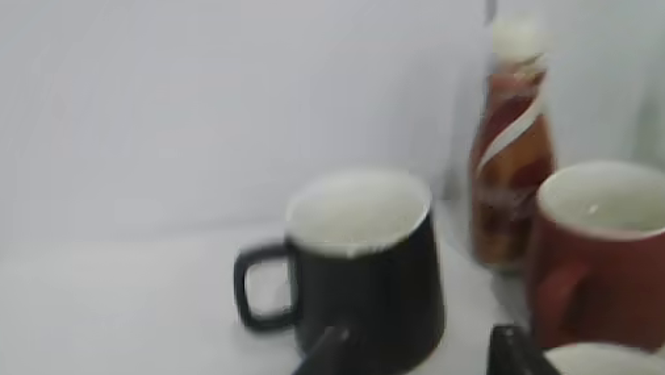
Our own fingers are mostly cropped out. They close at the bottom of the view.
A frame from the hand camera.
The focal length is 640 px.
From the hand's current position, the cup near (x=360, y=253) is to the left.
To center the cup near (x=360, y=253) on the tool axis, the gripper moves 2.7 cm to the left and 6.6 cm down.
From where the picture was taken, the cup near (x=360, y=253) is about 31.8 cm away.
